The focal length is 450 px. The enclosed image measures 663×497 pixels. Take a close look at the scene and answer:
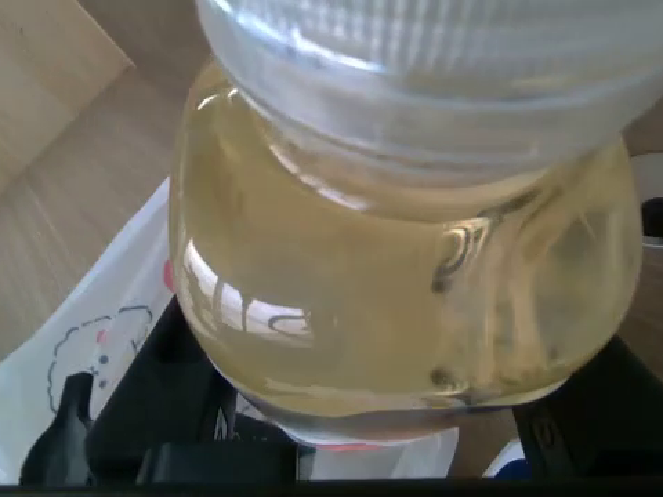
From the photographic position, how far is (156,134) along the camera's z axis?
1.492ft

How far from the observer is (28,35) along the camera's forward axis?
1.576ft

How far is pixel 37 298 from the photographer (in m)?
0.388

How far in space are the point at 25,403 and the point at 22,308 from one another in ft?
0.598

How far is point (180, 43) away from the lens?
543mm

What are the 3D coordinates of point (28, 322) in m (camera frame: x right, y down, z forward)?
(-0.258, 0.063, 0.375)

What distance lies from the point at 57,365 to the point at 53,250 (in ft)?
0.680

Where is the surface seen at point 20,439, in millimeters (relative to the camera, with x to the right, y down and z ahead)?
(-170, 105, 241)

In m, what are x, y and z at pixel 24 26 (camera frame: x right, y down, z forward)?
(-0.332, -0.240, 0.474)

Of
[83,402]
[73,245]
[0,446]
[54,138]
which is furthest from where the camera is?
[54,138]

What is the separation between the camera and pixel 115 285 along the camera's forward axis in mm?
263

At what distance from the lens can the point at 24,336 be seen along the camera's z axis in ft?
1.204

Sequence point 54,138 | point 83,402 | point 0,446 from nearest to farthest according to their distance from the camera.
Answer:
point 83,402
point 0,446
point 54,138

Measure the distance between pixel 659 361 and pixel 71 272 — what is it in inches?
16.42

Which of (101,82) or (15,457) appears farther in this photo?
(101,82)

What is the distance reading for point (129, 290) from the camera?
10.50 inches

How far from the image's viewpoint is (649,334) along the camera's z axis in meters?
0.204

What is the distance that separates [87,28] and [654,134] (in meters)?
0.559

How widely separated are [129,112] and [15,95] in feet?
0.435

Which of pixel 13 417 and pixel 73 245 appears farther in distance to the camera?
pixel 73 245

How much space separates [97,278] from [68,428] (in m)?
0.118

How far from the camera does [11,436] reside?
0.239 metres

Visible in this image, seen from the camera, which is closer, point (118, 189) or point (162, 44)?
point (118, 189)
